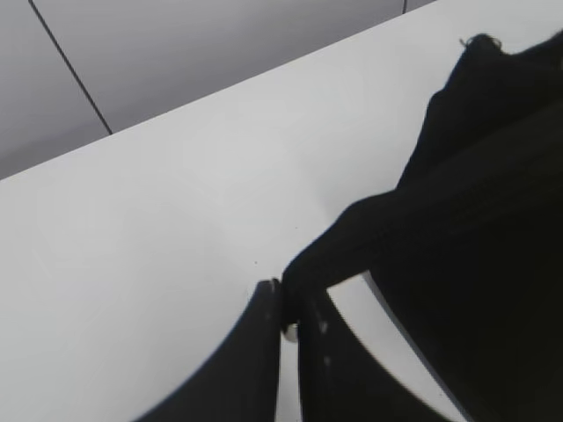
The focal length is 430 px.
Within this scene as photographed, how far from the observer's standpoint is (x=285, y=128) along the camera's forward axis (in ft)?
1.181

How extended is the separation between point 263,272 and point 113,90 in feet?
1.030

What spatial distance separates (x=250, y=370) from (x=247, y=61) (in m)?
0.503

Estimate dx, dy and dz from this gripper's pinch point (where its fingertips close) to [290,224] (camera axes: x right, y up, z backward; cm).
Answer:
(0.2, 1.5, -17.5)

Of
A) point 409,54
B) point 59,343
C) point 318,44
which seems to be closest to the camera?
point 59,343

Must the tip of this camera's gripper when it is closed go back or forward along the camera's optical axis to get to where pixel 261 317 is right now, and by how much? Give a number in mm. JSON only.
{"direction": "back", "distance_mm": 25}

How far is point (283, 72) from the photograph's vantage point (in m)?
0.404

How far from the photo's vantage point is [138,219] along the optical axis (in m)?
0.307

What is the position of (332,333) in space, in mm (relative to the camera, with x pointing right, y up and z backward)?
(10, -28, -89)

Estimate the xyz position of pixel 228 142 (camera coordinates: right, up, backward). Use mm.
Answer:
(-44, 45, -343)

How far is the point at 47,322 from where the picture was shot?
10.60 inches

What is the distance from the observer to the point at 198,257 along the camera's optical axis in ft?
0.930

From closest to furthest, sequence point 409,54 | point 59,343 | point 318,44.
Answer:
point 59,343, point 409,54, point 318,44

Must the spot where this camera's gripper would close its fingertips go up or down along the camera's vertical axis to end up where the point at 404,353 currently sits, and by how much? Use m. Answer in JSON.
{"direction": "down", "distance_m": 0.058}

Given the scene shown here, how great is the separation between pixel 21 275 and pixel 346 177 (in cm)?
23.5

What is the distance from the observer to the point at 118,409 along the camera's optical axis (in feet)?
0.768

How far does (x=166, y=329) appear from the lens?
257 millimetres

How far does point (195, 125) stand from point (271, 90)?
0.078 m

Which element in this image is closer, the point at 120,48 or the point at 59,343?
the point at 59,343

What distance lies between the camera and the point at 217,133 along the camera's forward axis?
1.146 feet

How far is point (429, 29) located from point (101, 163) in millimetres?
336

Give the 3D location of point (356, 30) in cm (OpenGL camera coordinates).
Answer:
(9.8, 22.8, -58.7)

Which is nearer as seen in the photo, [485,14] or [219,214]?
[219,214]

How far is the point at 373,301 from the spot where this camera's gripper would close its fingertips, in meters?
0.168

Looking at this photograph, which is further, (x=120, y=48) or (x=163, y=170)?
(x=120, y=48)

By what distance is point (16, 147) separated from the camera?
1.516 ft

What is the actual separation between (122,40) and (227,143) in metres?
0.195
